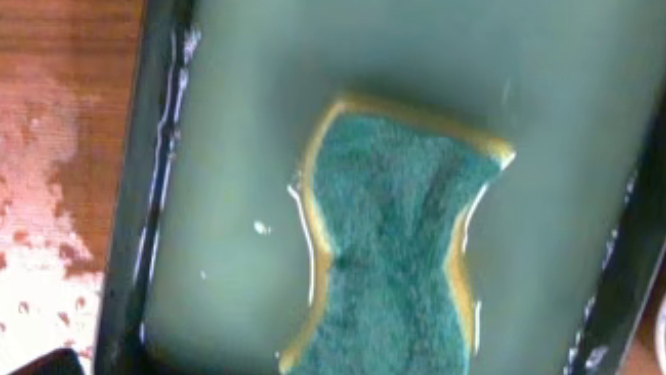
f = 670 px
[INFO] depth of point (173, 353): 29.5 centimeters
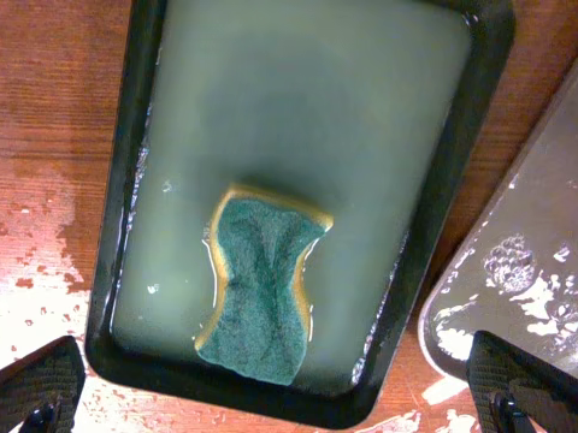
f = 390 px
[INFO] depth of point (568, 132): 25.1 centimeters
